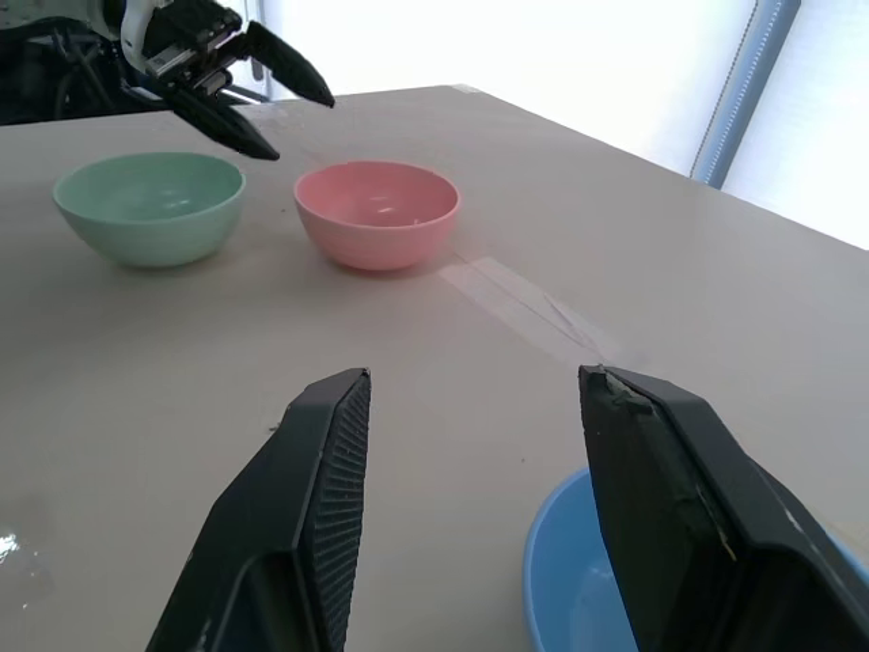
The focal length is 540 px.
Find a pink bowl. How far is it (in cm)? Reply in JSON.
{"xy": [378, 216], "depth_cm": 47.5}
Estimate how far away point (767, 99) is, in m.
0.85
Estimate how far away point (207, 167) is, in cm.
44.7
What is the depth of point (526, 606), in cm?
15.3
